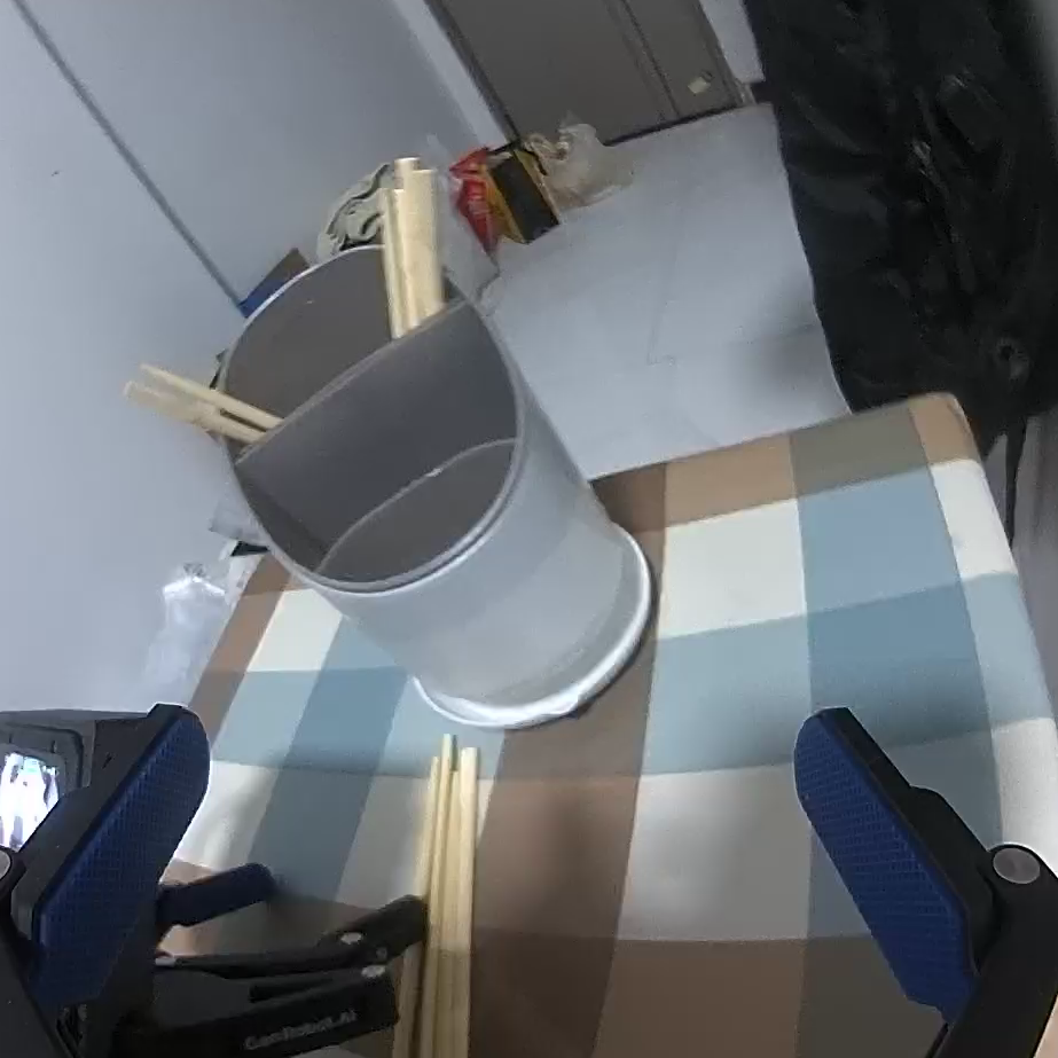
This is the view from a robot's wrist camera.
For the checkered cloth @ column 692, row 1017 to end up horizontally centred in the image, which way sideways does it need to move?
left
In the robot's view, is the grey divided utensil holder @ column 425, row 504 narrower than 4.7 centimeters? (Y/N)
N
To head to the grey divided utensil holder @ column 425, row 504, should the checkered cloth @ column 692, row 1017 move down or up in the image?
up
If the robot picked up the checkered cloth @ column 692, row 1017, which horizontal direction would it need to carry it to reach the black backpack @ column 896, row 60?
right
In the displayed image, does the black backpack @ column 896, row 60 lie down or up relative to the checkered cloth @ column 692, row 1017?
up
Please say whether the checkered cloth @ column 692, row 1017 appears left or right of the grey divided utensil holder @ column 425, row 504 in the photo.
right
